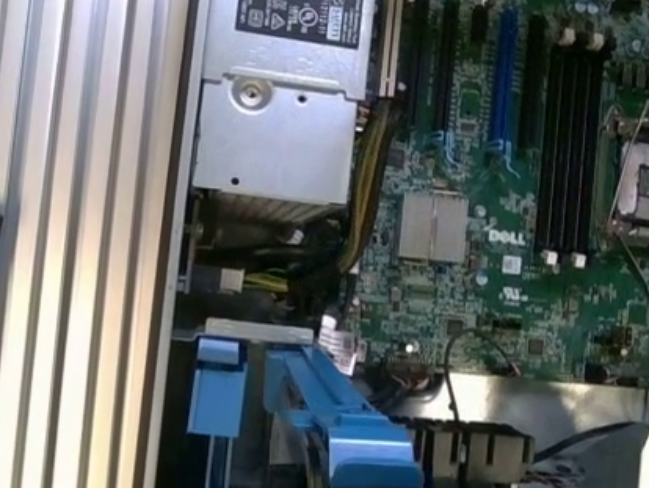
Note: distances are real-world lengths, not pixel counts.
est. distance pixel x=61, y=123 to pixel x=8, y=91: 38 millimetres
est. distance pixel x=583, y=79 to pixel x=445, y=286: 171 millimetres
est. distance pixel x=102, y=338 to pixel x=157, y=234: 76 millimetres
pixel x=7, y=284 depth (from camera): 380 millimetres
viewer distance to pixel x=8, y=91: 382 millimetres
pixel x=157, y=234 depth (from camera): 398 millimetres
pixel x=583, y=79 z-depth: 426 millimetres
